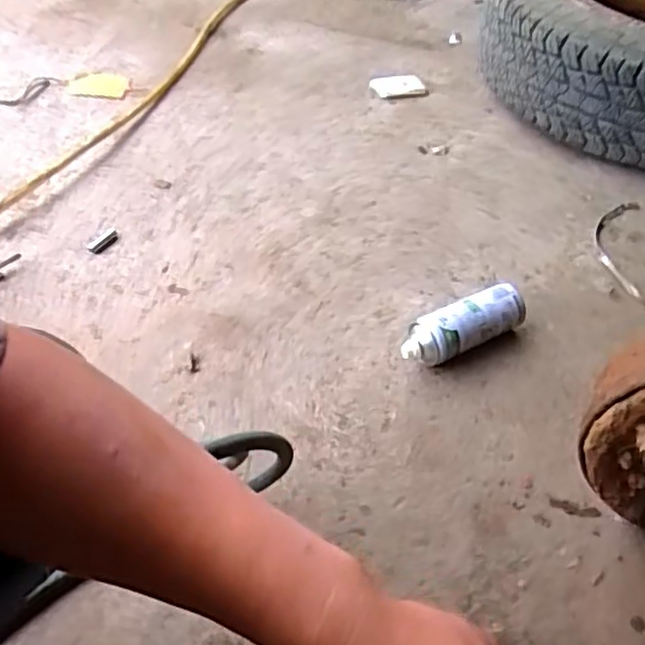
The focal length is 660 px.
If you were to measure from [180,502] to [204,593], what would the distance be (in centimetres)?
4.3

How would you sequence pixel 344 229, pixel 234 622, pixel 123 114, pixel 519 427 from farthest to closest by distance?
pixel 123 114 > pixel 344 229 > pixel 519 427 > pixel 234 622

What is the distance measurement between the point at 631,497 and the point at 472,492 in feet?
0.565

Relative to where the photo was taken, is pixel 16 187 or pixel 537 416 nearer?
pixel 537 416

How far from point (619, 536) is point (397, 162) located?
72.6 centimetres

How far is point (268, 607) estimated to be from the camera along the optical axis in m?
0.303

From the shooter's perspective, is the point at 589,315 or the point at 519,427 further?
the point at 589,315

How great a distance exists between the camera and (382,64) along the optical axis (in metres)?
1.351

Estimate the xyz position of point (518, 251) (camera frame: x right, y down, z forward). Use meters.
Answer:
(0.312, -0.113, 1.017)

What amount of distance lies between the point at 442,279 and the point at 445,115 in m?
0.449

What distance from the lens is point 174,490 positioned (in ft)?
1.039

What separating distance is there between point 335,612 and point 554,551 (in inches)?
19.54

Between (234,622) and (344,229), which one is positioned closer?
(234,622)

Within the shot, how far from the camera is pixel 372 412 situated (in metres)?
0.828

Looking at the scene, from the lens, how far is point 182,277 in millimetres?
960

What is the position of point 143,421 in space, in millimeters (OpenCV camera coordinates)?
(-87, 48, 335)

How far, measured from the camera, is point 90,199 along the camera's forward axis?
106.4 centimetres

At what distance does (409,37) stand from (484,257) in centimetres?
70.9

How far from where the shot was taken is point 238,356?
88.6cm

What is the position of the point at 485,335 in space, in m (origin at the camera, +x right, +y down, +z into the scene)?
(0.220, 0.017, 0.868)

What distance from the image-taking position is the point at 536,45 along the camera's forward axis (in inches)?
42.62

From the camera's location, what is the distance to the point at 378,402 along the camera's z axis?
83.6 cm

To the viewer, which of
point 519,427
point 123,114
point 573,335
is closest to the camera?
point 519,427
